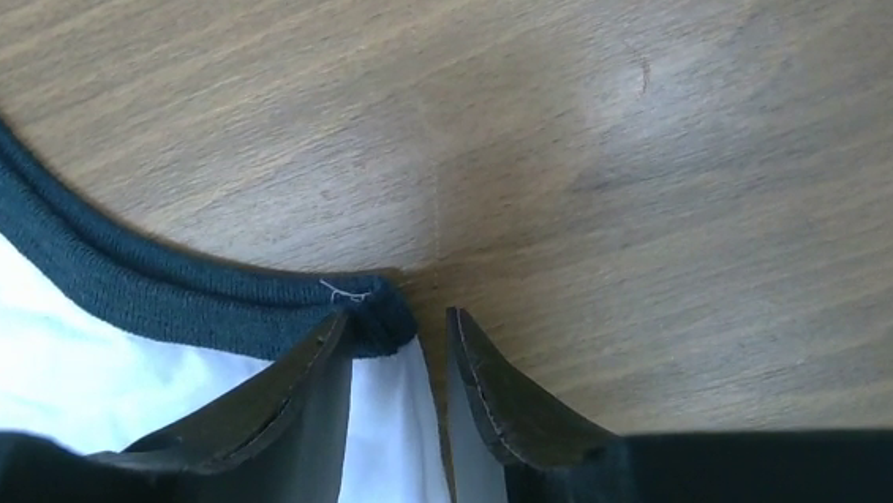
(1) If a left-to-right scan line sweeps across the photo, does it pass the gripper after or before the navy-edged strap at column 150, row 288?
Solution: after
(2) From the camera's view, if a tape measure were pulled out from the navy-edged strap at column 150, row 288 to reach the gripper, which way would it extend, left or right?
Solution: right
